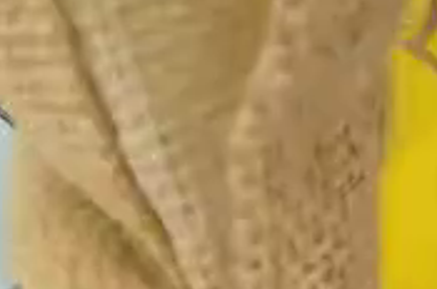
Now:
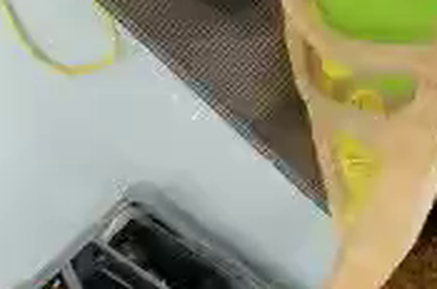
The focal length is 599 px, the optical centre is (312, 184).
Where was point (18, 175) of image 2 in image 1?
out of view
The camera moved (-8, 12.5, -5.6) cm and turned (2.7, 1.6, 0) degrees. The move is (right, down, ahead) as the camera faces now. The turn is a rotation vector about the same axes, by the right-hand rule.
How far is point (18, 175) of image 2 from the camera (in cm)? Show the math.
Same point in image 1: out of view, so can't triangulate
Estimated depth ≈ 123.3 cm
